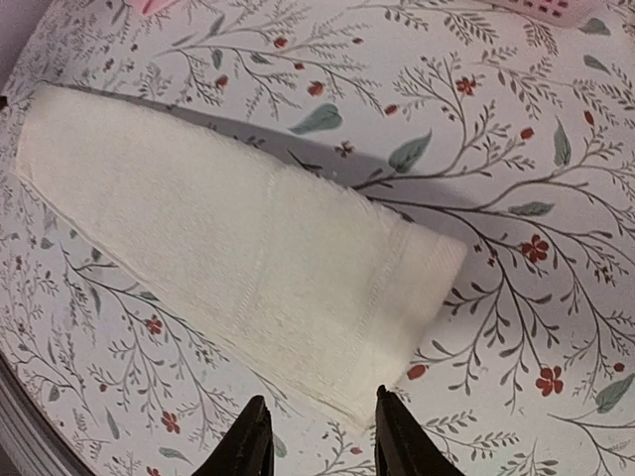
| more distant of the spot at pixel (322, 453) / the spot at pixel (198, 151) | The spot at pixel (198, 151). |
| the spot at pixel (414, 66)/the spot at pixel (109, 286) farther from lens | The spot at pixel (109, 286). |
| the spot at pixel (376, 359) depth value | 175 mm. |
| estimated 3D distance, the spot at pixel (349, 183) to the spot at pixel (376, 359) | 100 mm. |
